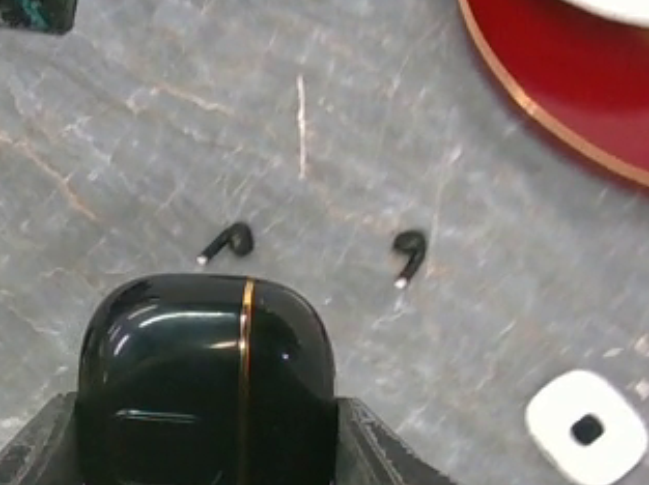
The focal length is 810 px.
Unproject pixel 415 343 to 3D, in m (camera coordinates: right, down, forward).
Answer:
(0.046, 0.053, 0.427)

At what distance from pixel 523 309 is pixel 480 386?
0.051m

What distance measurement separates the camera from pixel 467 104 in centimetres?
50.0

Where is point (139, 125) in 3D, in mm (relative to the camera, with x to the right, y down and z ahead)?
(-106, -67, 463)

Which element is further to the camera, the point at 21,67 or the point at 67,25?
the point at 21,67

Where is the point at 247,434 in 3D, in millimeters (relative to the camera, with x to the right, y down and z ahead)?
(-12, 31, 130)

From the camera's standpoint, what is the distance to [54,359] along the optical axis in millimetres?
395

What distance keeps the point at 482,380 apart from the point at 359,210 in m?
0.113

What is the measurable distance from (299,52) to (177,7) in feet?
0.268

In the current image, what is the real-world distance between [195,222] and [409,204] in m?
0.119

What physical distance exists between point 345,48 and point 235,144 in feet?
0.316

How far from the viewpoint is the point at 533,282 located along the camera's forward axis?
45.2cm

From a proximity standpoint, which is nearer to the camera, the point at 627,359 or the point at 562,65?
the point at 627,359

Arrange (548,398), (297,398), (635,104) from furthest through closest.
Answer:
(635,104)
(548,398)
(297,398)

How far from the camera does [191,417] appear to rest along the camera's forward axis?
0.128 meters

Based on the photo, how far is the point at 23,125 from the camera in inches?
17.85

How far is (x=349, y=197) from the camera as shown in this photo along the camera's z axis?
46.0 cm

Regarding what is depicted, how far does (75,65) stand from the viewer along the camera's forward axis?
0.476m

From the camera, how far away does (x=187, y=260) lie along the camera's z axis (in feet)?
1.411

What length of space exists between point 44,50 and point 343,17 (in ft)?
0.602

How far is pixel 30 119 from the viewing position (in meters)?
0.455

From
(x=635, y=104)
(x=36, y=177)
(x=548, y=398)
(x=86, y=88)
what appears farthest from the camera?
(x=635, y=104)

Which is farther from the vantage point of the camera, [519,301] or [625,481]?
[519,301]
